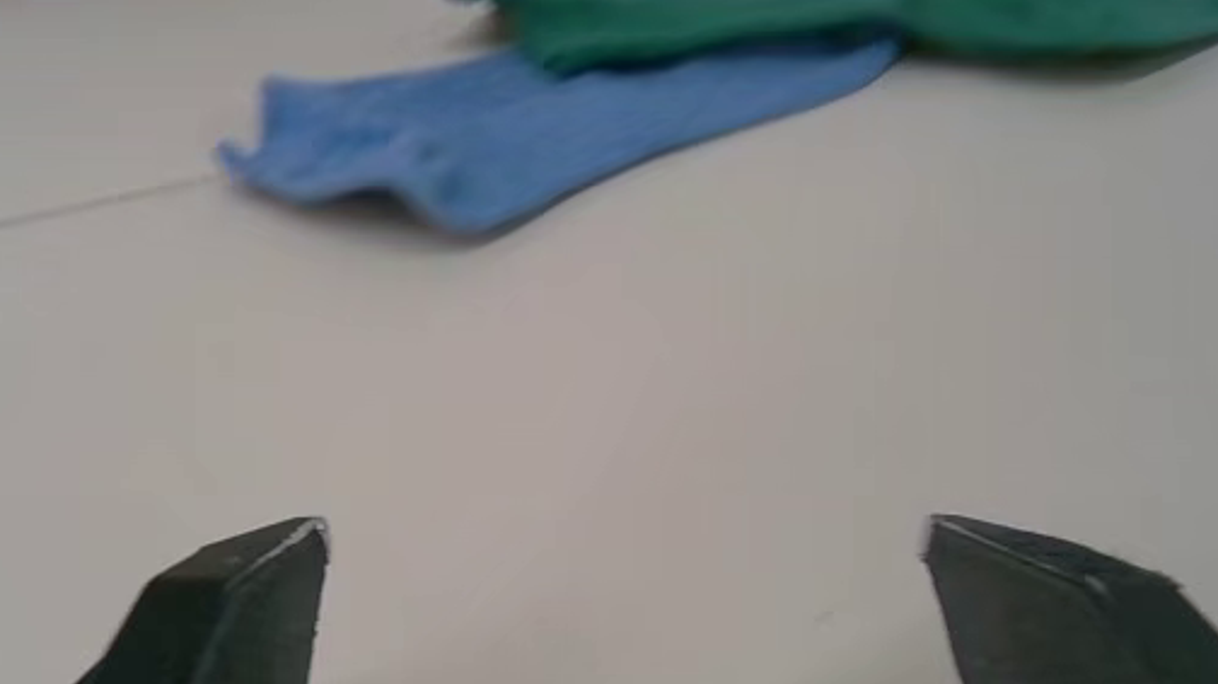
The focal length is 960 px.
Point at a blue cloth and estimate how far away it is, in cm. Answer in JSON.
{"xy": [486, 141], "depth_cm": 28.2}
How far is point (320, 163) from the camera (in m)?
0.264
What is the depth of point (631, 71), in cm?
30.8
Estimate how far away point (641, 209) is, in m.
0.263
